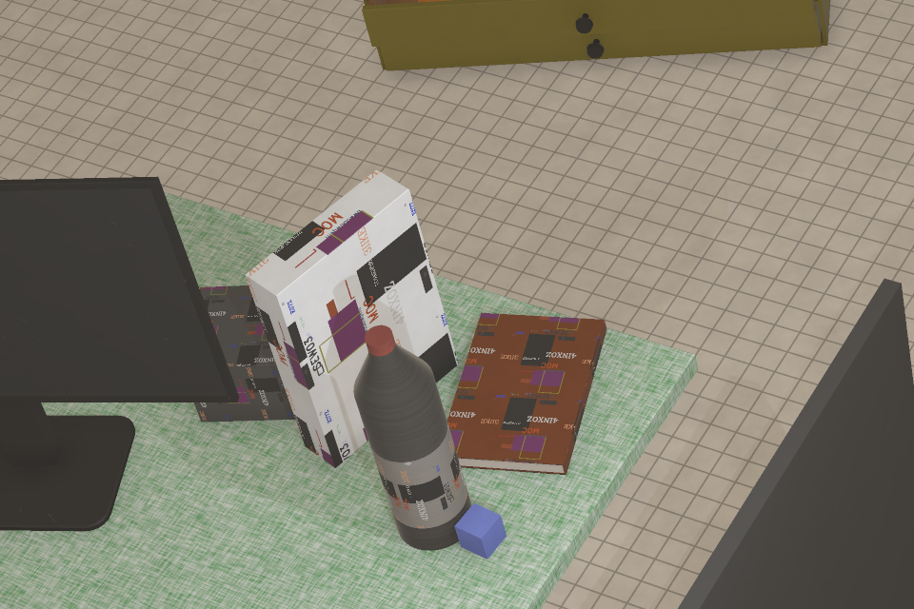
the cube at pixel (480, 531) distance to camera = 3.32 m
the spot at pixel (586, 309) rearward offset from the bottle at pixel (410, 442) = 1.22 m
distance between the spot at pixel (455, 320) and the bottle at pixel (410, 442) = 0.39 m
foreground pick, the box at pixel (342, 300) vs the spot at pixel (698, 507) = the box at pixel (342, 300)
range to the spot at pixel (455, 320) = 3.60 m
